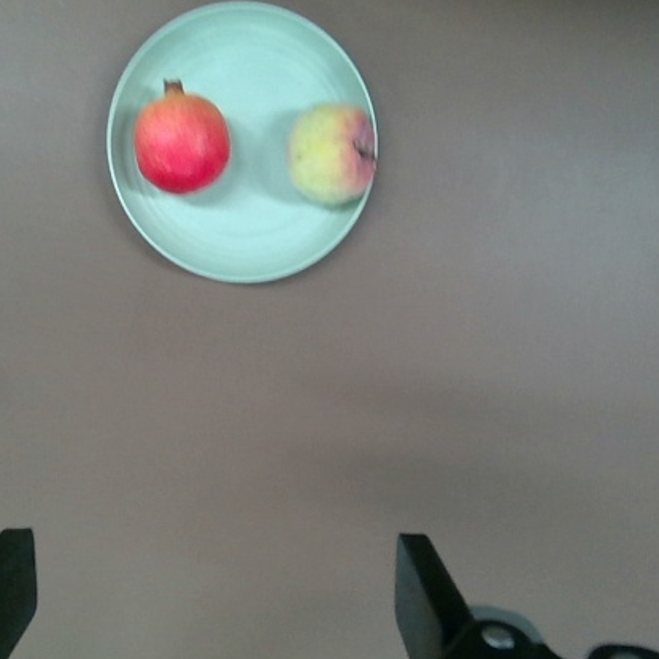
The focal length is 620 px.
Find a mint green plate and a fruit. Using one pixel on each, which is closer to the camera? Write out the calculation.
Mint green plate: pixel (259, 59), depth ≈ 52.1 cm
Fruit: pixel (181, 131), depth ≈ 46.9 cm
Comparison: 46.9 < 52.1
Closer to the camera: fruit
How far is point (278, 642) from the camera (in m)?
0.62
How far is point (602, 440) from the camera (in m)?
0.59
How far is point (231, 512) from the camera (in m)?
0.59
